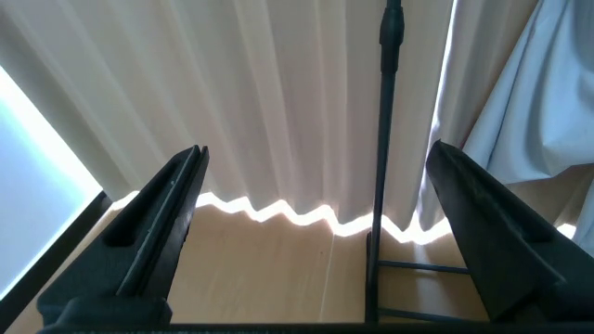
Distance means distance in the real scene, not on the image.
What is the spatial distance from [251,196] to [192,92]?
0.53 m

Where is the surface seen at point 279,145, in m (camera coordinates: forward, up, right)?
(1.083, 0.084, -0.040)

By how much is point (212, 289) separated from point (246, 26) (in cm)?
94.3

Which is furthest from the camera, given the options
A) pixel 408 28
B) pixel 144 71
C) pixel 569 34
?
pixel 144 71

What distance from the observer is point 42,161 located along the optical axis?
4.068 ft

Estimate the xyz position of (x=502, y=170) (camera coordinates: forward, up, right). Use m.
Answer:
(0.752, -0.004, 0.539)

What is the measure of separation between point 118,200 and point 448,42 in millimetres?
1623

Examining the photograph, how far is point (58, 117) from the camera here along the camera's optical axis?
119.1 cm

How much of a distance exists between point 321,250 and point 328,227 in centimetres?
10.6

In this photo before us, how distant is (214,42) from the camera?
0.84m

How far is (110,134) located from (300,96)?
0.82 m

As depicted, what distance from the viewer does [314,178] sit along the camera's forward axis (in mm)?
1182

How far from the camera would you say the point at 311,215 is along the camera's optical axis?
51.76 inches

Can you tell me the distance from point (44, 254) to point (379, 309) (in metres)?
1.39

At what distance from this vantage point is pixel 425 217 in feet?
3.71

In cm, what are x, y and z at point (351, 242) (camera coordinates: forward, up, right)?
(119.5, -29.4, 24.0)

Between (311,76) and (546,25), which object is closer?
(546,25)

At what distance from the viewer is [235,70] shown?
894 millimetres

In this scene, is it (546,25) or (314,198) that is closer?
(546,25)

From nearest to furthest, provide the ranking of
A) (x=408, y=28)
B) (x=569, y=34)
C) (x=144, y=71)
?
(x=569, y=34) < (x=408, y=28) < (x=144, y=71)

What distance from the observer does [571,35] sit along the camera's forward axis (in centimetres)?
51.8

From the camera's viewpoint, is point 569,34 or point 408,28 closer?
point 569,34

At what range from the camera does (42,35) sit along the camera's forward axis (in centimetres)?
92.5
